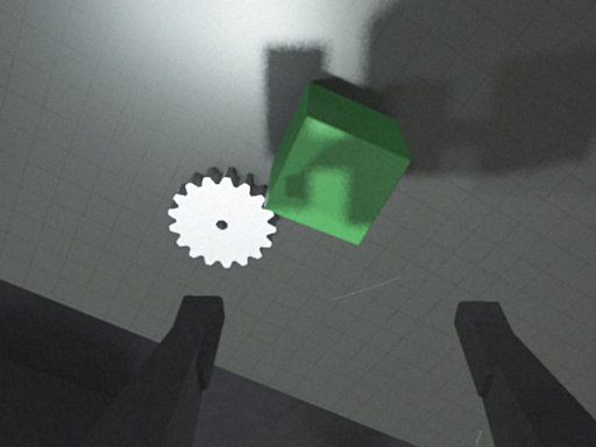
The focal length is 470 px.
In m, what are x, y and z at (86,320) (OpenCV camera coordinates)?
(-0.634, 0.292, 1.419)

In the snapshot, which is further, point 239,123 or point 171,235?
point 171,235

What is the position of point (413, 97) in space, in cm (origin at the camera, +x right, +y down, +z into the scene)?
(4.9, -5.3, 20.0)

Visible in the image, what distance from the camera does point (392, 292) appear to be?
259mm

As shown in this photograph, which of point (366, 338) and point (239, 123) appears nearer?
point (239, 123)

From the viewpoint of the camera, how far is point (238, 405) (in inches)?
63.59

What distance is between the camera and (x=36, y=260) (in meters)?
0.256

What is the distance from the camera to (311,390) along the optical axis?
0.307 m

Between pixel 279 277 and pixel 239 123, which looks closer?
pixel 239 123

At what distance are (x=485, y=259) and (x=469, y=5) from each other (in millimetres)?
124

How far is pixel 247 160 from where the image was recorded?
219 millimetres

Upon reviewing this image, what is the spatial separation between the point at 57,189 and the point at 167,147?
62 mm

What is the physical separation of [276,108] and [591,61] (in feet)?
0.423

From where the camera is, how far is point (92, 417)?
4.995 feet

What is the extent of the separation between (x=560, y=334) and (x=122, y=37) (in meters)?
0.274

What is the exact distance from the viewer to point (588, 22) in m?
0.182

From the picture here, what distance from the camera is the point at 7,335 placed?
1.468 m
